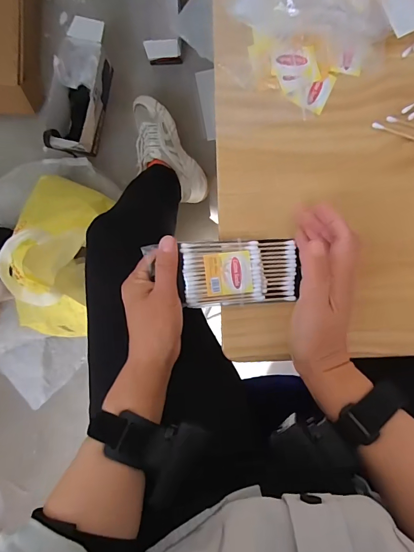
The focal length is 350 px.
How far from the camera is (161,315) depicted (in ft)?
1.02

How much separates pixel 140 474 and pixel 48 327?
58.9 cm

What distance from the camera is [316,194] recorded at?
1.103ft

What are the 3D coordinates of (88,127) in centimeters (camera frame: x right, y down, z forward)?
(-25.4, -31.9, 75.8)

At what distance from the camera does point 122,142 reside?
88.1 centimetres

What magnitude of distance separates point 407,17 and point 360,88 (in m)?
0.07

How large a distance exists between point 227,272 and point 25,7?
85.4cm

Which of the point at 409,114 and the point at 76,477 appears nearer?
the point at 76,477

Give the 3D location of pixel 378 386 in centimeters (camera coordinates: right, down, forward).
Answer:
(13.7, 8.8, 28.2)

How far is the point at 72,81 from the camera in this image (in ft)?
2.62

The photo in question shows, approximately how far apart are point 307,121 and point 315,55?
0.208ft

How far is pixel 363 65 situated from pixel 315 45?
0.05 m

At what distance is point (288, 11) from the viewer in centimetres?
31.8

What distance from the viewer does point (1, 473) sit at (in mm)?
1004

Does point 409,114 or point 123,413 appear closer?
point 123,413

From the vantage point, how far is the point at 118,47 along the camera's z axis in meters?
0.83

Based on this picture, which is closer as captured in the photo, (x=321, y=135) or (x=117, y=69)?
(x=321, y=135)

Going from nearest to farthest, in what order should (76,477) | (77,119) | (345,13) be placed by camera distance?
(76,477)
(345,13)
(77,119)

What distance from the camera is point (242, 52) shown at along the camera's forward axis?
0.34 metres

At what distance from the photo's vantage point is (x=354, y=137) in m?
0.34

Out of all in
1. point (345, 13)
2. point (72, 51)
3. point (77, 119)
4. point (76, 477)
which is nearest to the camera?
point (76, 477)

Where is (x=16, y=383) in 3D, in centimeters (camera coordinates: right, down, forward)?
(-45.5, 25.6, 84.1)

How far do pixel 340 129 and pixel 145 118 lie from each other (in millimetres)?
575
